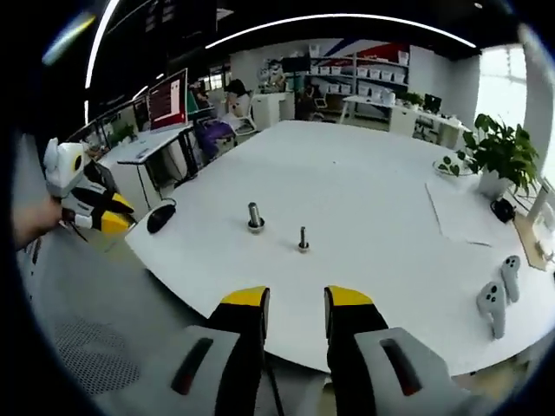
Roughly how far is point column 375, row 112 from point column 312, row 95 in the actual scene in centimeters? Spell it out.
One hundred eighty-four centimetres.
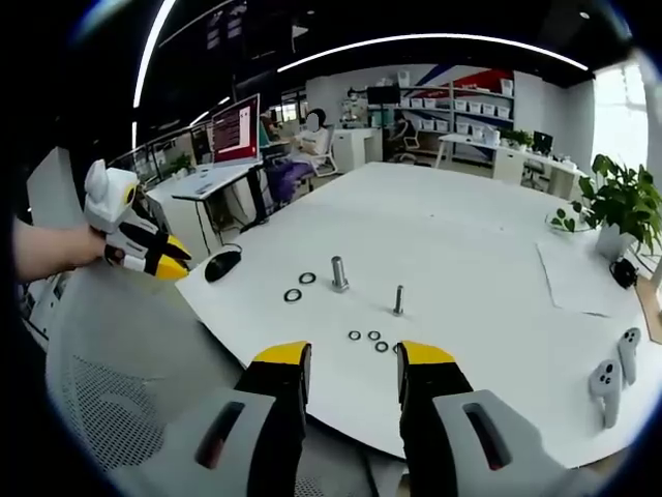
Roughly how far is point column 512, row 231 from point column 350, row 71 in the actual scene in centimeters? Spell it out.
Six hundred sixty-six centimetres.
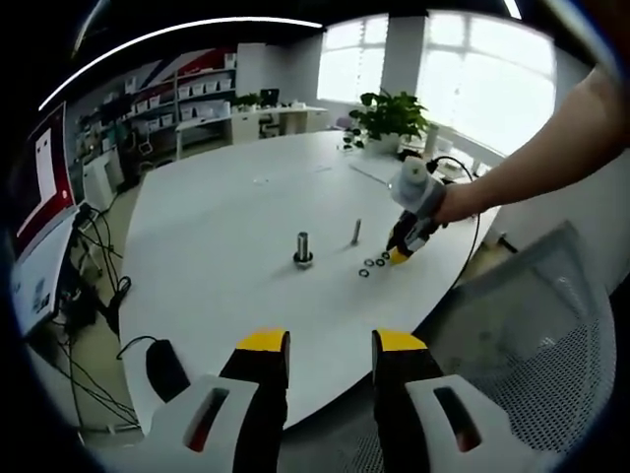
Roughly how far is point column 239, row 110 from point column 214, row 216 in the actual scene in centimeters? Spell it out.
Three hundred seventy-eight centimetres.
